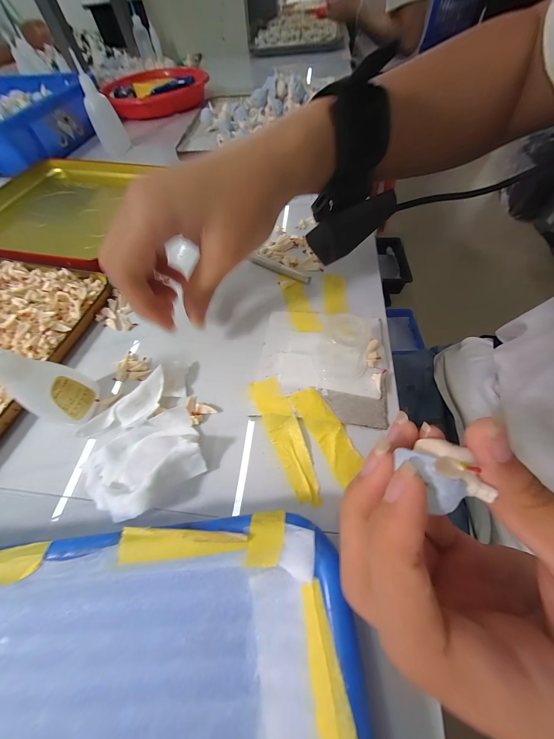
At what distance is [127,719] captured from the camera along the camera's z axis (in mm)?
100

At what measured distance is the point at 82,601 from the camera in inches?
4.77

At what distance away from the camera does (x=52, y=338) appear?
0.624ft

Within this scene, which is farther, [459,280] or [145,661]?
[459,280]

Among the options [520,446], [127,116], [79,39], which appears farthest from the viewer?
[79,39]

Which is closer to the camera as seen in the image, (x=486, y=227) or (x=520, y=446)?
(x=520, y=446)

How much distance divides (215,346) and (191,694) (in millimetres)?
183

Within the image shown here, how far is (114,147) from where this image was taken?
40.6 centimetres

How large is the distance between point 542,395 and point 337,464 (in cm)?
19.8

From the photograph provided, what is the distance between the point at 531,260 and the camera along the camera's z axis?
4.399 feet

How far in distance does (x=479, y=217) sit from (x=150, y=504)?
2087mm

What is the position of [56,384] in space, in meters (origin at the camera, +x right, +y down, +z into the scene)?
(-0.135, 0.009, 0.149)

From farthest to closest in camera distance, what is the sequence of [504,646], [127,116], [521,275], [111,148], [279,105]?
[521,275]
[127,116]
[111,148]
[279,105]
[504,646]

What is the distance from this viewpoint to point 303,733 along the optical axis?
0.09m

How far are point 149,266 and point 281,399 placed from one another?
4.37 inches

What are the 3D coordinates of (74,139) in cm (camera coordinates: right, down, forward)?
(-34.6, -39.3, 41.8)

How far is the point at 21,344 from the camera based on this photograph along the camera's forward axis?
18.5 centimetres

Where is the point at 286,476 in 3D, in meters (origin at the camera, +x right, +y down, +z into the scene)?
(0.006, 0.064, 0.147)

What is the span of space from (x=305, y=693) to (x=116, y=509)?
0.11 meters

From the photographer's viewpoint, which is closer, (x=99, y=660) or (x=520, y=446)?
(x=99, y=660)

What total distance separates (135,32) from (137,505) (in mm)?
1136

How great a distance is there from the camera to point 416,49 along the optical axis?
79.3 cm

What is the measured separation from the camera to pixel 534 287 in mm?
1324
